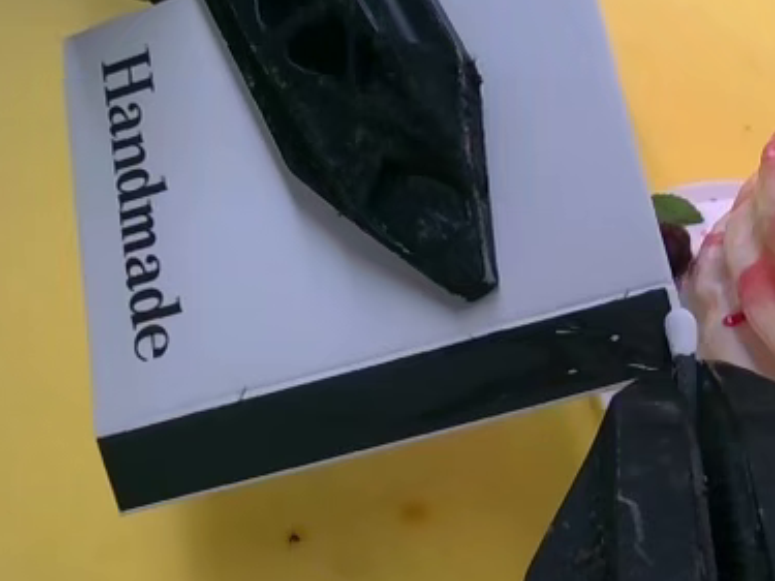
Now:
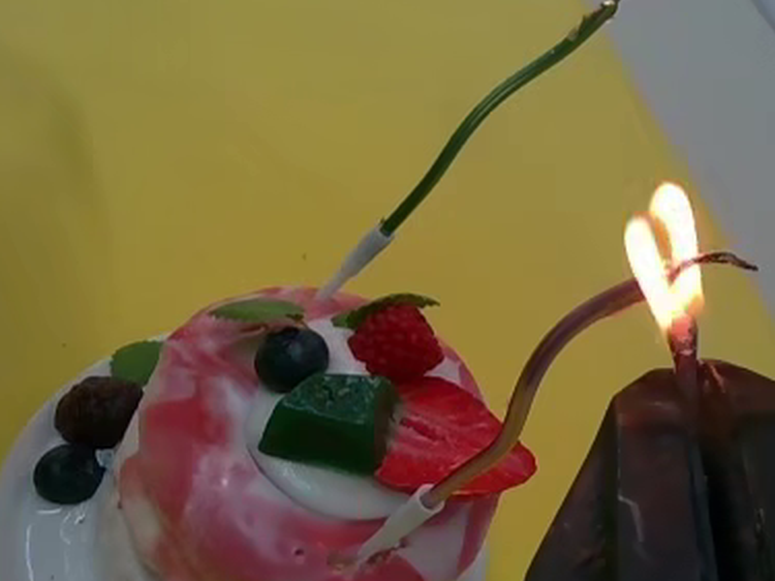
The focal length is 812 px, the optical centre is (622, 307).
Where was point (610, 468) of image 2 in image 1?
on the gripper
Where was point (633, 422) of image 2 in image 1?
on the gripper
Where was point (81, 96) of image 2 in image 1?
out of view
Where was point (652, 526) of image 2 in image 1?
on the gripper
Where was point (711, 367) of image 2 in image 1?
on the gripper
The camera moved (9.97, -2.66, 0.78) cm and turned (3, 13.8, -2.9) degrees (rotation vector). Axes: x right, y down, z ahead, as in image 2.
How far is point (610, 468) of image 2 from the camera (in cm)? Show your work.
In image 1: it moves with the camera, so can't triangulate
Estimated depth ≈ 7.4 cm
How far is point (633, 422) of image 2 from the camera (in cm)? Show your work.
In image 1: it moves with the camera, so can't triangulate
Estimated depth ≈ 7.8 cm
